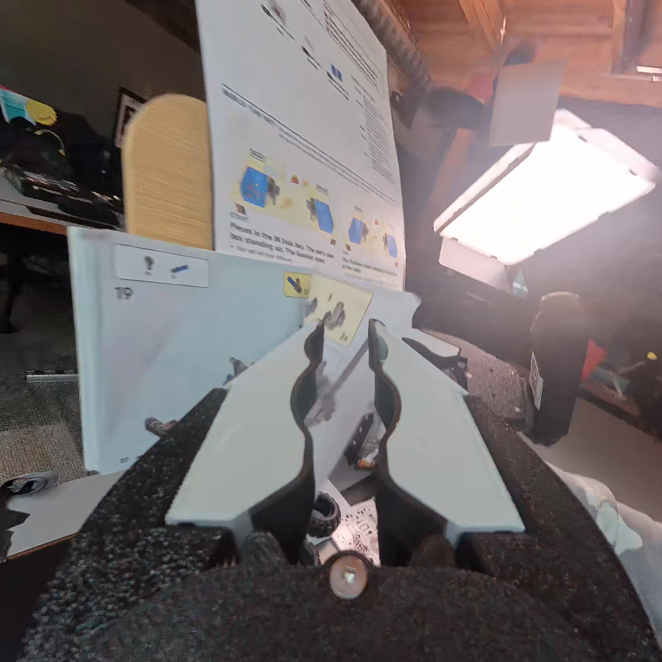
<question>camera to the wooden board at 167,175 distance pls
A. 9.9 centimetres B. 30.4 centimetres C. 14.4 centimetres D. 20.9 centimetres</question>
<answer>D</answer>
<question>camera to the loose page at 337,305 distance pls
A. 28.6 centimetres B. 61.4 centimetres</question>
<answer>A</answer>
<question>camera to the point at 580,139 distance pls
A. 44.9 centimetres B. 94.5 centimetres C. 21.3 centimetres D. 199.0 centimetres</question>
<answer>A</answer>
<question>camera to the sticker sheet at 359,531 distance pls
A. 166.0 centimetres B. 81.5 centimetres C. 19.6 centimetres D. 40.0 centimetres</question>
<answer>D</answer>
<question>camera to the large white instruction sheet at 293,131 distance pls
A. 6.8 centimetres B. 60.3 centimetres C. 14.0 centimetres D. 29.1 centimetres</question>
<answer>D</answer>
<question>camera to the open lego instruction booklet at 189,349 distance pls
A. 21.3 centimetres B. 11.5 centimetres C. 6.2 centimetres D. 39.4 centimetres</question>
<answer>A</answer>
